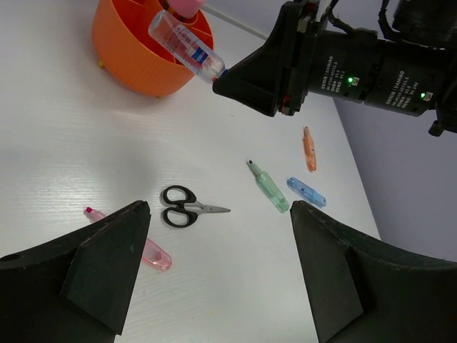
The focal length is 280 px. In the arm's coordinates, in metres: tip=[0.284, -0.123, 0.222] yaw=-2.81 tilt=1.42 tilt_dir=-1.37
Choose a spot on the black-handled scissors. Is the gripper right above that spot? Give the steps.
Black-handled scissors: pixel (186, 208)
Spot straight below the gripper: (102, 263)
Offset right in the image: about 0.096 m
Offset up in the image: about 0.085 m
Image right, in the arm's axes = (cos(yaw), sin(yaw)) = (cos(-2.81), sin(-2.81)) = (-0.946, -0.326)
Image up, in the arm's axes = (-sin(yaw), cos(yaw)) = (0.326, -0.946)
Move = offset right * image right + offset up * image up = 0.096 * (-0.946, -0.326) + 0.085 * (0.326, -0.946) = (-0.063, -0.112) m
New position = tip + move = (0.284, -0.123) + (-0.063, -0.112) = (0.221, -0.235) m
Distance to move = sqrt((-0.063)^2 + (-0.112)^2) = 0.129 m
Lined up (within 0.02 m)? 0.129 >= 0.02, so no
